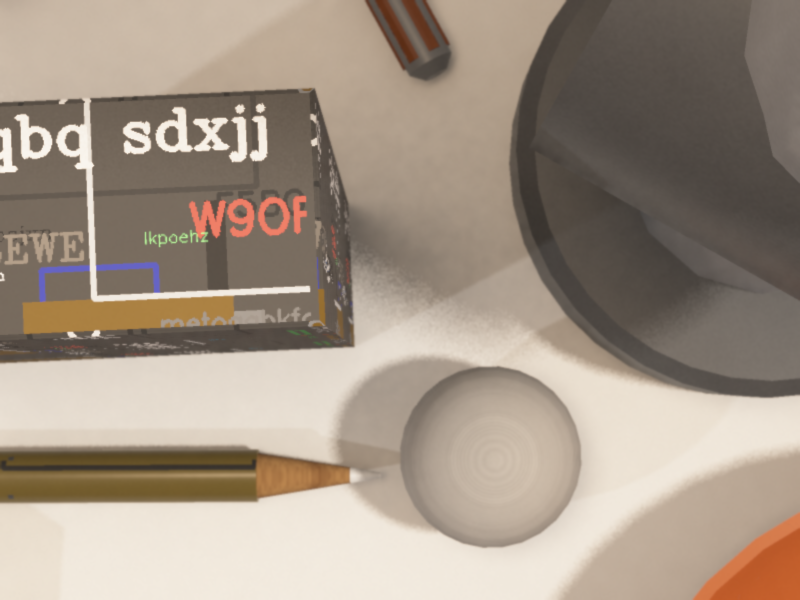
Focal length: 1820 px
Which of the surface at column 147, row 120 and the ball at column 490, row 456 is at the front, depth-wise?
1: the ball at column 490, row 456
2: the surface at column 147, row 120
2
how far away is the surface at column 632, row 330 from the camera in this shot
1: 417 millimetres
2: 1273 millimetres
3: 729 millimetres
1
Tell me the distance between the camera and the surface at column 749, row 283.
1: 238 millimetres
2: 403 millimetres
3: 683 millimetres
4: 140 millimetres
2
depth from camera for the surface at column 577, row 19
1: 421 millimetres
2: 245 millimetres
1
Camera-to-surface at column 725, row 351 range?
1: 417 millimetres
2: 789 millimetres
1
